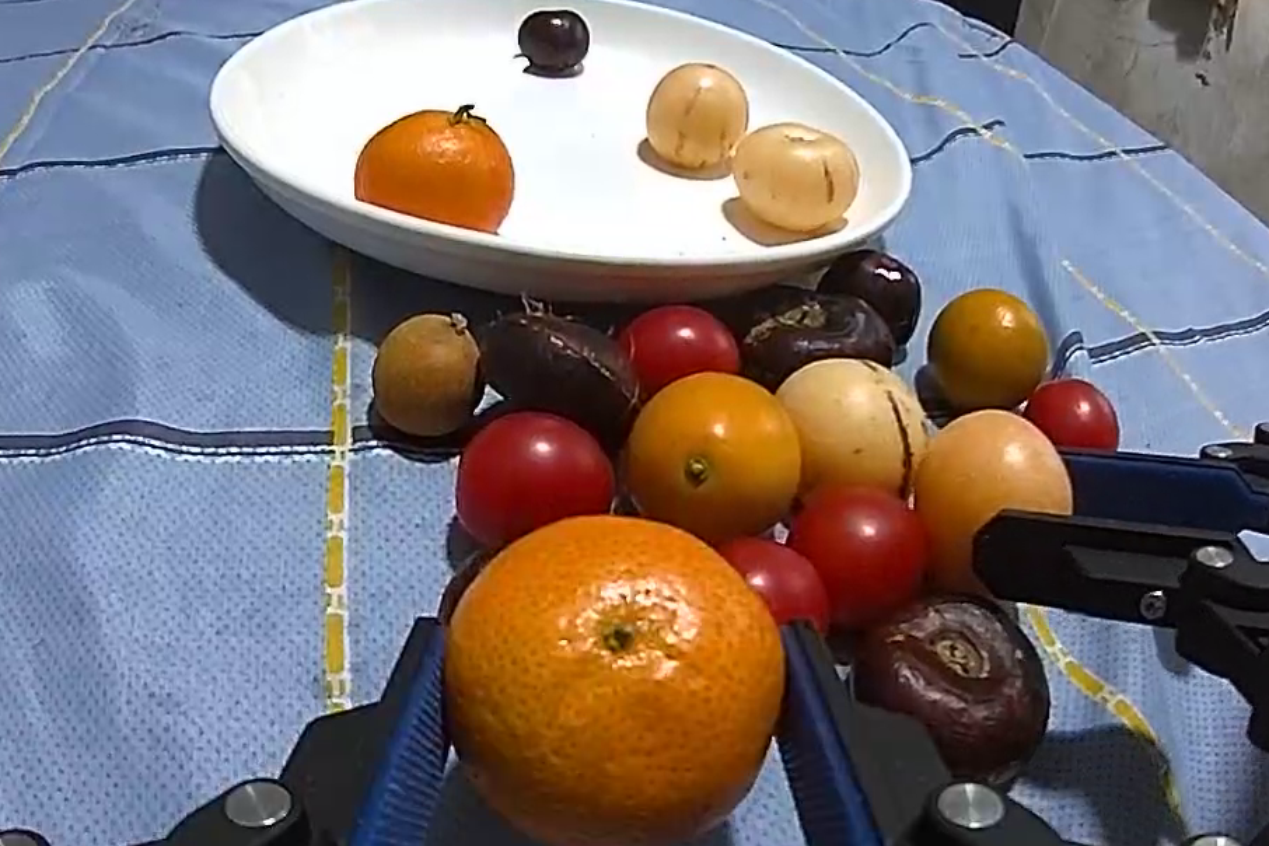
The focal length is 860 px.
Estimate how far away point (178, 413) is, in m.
0.196
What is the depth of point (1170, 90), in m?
1.336
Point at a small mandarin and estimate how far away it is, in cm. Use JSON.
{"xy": [436, 170], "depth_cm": 22.3}
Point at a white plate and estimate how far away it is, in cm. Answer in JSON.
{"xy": [345, 67], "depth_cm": 32.9}
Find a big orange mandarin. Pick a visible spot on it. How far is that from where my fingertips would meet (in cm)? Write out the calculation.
Where the fingertips would meet: pixel (608, 655), depth ≈ 13.1 cm
Big orange mandarin: pixel (612, 682), depth ≈ 9.7 cm
Forward = object depth − fingertip depth = 9.7 − 13.1 = -3.4 cm
Right of the fingertips ≈ 0.1 cm
Down from the fingertips ≈ -0.5 cm
Distance = √(forward² + right² + down²) = √((-3.4)² + 0.1² + (-0.5)²) = 3.4 cm
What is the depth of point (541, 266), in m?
0.208
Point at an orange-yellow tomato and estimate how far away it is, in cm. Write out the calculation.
Location: (712, 457)
Opposite edges: (635, 422), (797, 492)
Apparent size = √((797 − 635)² + (492 − 422)²) = 176 px
Physical size ≈ 3.6 cm
Depth = focal length × physical size / apparent size = 860 × 3.6 / 176 = 17.6 cm
